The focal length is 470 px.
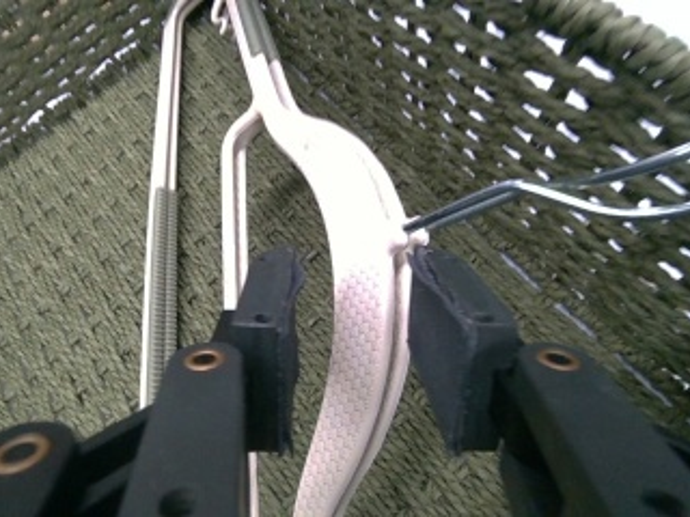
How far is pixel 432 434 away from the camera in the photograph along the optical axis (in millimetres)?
175

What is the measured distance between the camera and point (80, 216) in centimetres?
23.7

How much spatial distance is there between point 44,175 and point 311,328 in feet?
0.597

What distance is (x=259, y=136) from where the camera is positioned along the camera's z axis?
23.7 cm

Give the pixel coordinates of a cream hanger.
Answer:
[356, 300]

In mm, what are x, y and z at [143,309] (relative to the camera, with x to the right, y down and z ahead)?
(-95, 24, 213)

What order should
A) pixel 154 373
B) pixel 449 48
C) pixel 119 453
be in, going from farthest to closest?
1. pixel 154 373
2. pixel 449 48
3. pixel 119 453

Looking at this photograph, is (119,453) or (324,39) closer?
(119,453)

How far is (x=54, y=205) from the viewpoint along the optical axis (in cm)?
24.2

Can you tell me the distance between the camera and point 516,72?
0.401 ft

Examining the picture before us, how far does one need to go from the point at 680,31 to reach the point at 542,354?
0.234 m

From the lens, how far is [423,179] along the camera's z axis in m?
0.211

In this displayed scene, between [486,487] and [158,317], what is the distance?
0.151m

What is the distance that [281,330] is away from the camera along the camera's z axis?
0.076 m

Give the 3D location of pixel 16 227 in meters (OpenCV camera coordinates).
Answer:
(-0.180, -0.017, 0.241)

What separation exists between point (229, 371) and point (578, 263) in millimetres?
137

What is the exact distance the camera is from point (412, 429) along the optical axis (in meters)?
0.176

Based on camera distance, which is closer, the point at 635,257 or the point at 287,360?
the point at 287,360
